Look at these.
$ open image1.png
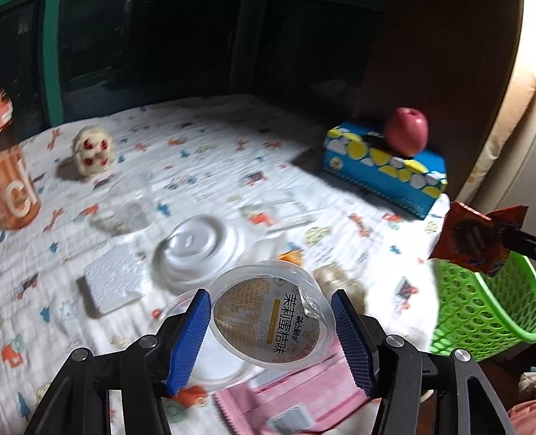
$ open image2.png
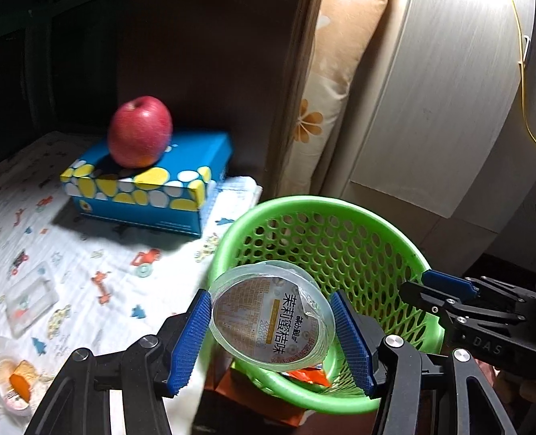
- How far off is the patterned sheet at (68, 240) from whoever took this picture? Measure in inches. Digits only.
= 11.0
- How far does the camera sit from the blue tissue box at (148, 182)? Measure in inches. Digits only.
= 10.1
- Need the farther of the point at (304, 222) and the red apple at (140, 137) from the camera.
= point at (304, 222)
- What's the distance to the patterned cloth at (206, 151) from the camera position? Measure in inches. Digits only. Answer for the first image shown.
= 18.1
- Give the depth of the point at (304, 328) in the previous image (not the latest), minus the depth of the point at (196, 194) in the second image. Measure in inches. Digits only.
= -5.8
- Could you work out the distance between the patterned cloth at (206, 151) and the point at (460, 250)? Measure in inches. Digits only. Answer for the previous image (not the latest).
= 17.3
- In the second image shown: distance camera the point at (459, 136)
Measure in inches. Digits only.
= 18.5
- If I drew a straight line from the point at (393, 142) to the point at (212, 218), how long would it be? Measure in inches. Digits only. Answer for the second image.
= 18.9
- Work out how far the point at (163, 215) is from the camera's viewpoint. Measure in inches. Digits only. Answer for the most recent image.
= 11.5
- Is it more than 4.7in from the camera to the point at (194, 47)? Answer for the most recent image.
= Yes
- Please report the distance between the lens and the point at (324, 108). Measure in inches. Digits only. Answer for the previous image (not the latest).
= 27.7
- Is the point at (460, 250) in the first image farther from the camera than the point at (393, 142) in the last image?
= No
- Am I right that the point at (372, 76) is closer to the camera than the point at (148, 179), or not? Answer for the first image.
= No
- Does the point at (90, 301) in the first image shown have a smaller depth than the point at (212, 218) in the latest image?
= Yes
